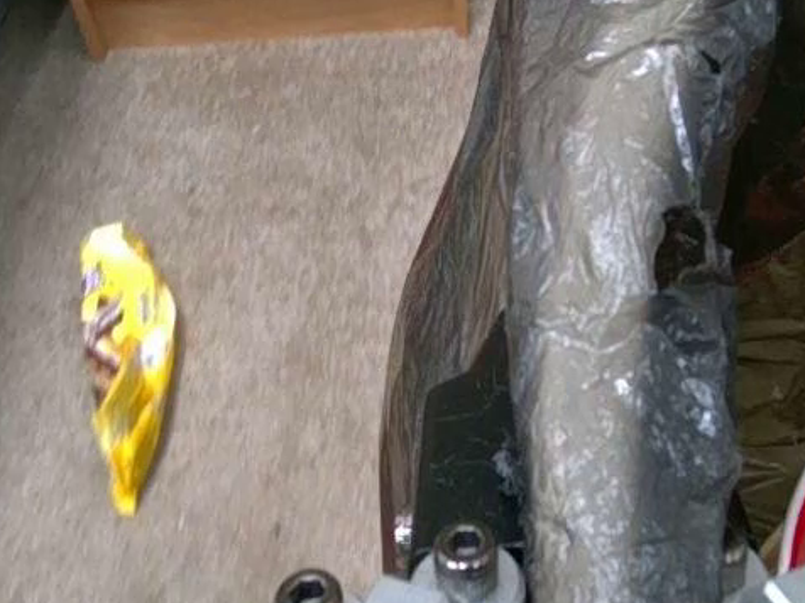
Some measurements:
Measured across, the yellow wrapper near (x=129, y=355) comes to 7 cm.
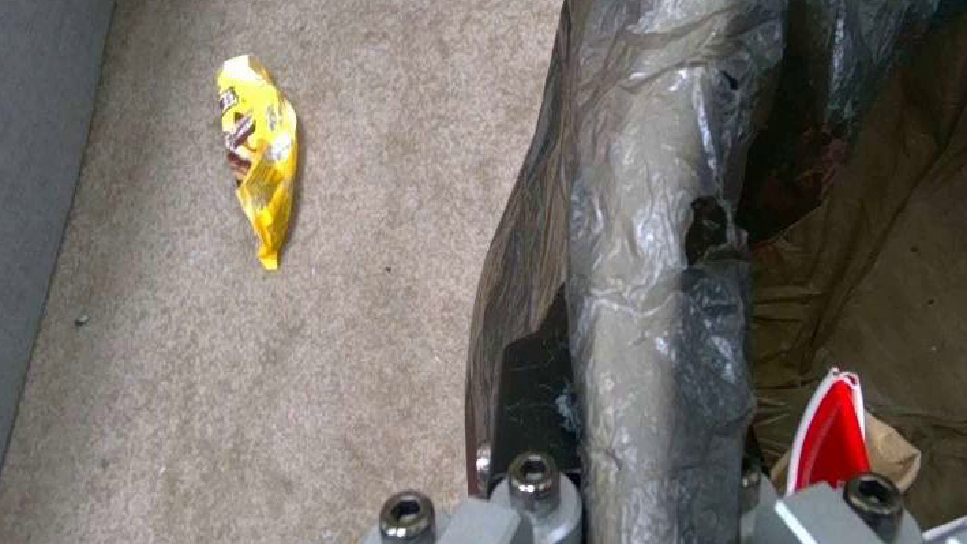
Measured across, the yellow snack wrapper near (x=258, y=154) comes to 7 cm.
